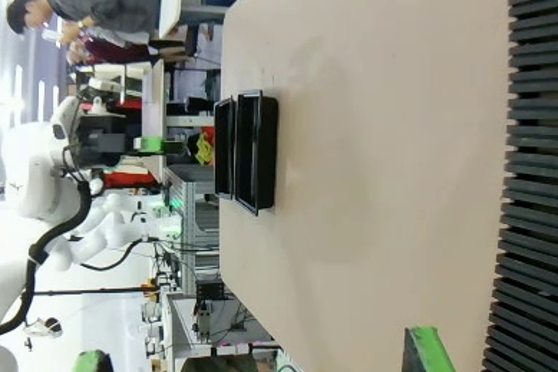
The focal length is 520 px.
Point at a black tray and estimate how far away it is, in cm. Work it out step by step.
Position in the image: (257, 109)
Edges: (253, 213), (257, 91)
Apparent size = sqrt((257 - 253)^2 + (213 - 91)^2) = 122 px
True size: about 19.4 cm
Distance = focal length * true size / apparent size = 520 * 19.4 / 122 = 82.7 cm
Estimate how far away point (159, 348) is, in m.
2.645
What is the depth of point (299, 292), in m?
0.696
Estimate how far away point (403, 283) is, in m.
0.452
